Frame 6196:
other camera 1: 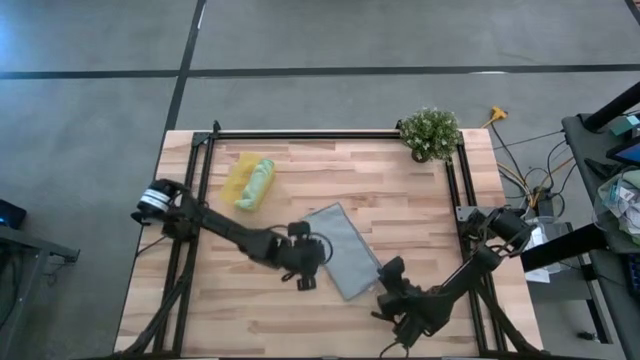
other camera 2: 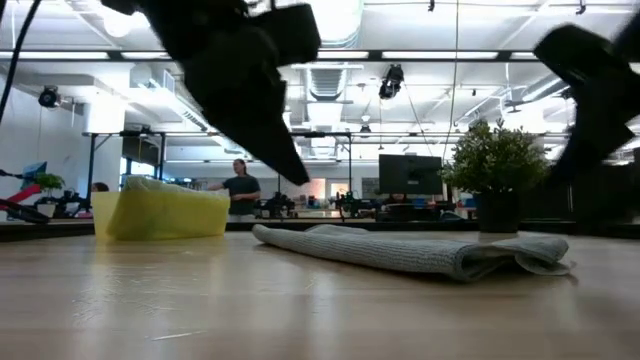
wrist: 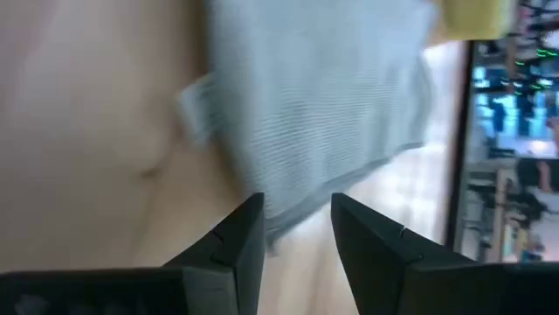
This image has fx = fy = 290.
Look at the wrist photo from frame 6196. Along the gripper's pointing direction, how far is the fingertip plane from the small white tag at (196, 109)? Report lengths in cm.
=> 1.4
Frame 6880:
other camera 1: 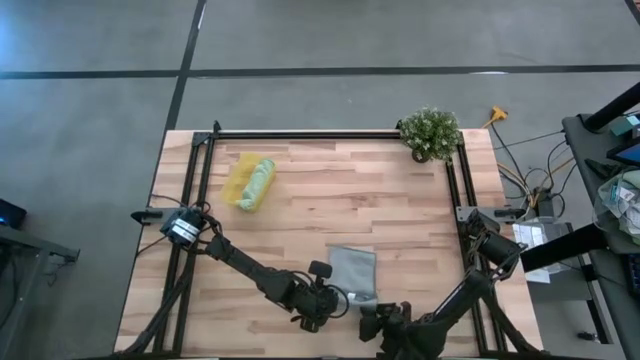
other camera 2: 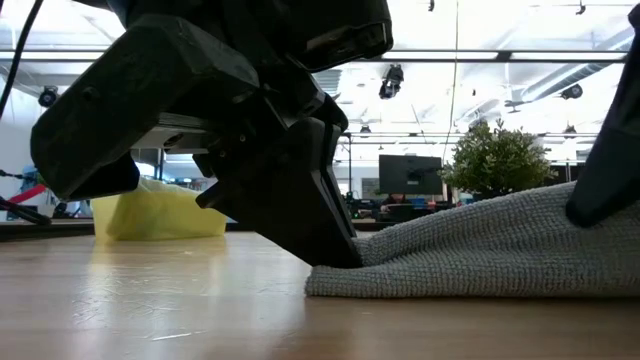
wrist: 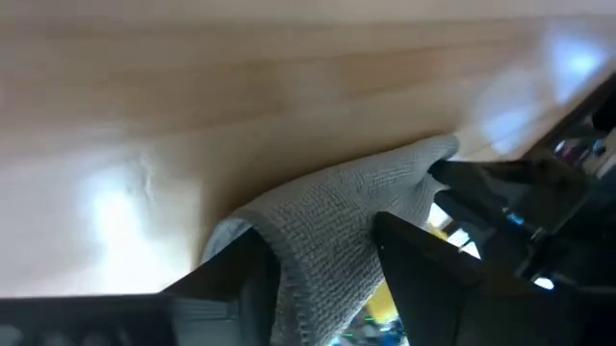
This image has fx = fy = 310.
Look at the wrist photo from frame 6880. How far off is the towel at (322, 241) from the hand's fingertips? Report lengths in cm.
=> 1.9
